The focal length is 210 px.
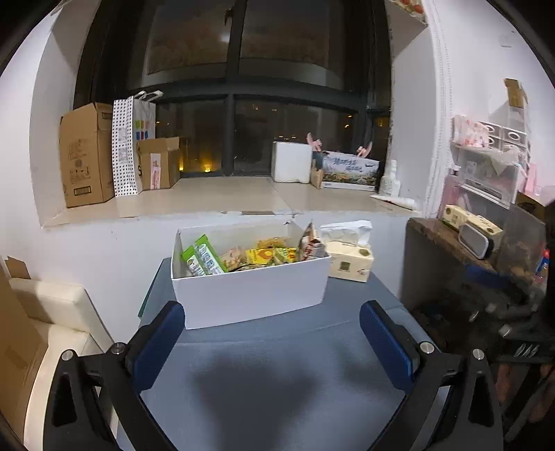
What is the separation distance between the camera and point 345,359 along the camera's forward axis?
0.309m

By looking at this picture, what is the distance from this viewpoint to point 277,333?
1.185 feet

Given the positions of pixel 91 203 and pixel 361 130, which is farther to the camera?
pixel 361 130

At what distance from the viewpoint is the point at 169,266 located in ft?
1.720

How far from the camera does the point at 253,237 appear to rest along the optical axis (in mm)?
534

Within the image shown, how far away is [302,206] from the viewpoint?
0.631m

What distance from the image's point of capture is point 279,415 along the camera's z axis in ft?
0.726

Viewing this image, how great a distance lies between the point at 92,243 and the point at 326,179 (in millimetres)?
930

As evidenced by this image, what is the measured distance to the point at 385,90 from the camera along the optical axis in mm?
816

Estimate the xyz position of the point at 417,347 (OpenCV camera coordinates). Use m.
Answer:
(0.060, 0.045, 0.066)

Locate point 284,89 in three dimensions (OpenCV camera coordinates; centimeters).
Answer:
(5.3, -73.8, 85.8)

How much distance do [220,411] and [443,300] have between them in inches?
56.00

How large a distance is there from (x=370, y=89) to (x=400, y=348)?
4.259 ft

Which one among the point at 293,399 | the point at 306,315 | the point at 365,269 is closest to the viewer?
the point at 293,399

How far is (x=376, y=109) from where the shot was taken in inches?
34.48

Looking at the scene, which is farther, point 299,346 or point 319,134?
point 319,134

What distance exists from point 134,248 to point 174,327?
565 millimetres
